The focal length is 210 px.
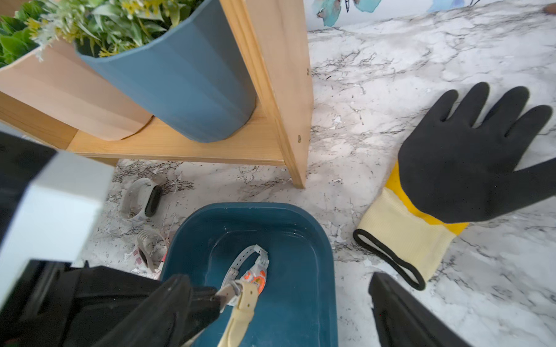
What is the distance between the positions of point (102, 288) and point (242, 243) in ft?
0.53

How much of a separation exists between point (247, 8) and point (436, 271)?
262 millimetres

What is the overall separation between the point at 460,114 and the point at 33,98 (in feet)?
1.51

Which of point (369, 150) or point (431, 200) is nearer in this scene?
point (431, 200)

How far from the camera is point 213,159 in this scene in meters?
0.24

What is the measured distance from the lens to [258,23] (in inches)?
4.14

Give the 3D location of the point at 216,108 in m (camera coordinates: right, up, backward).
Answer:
(-0.058, 0.057, -0.193)

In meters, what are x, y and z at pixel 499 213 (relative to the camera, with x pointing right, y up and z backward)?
(0.203, -0.034, -0.195)

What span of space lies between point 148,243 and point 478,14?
1.996ft

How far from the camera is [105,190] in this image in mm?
71

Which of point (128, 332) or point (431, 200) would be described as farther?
point (431, 200)

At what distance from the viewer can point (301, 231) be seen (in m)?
0.24

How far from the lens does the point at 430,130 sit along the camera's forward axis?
0.816ft

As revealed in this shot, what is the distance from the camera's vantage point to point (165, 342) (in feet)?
0.28

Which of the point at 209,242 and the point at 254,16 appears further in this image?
the point at 209,242

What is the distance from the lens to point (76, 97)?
20.7 cm

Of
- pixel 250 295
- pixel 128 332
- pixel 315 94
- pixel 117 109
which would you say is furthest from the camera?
pixel 315 94

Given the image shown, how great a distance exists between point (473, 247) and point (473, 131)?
0.12 metres

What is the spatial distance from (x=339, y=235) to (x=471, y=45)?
33.4cm

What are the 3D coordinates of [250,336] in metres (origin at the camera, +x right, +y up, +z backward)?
(-0.029, -0.159, -0.220)

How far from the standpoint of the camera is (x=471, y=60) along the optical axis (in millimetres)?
302

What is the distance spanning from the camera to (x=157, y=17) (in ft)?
0.41

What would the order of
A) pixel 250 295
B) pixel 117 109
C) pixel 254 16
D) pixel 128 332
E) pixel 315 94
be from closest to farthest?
pixel 128 332, pixel 254 16, pixel 250 295, pixel 117 109, pixel 315 94
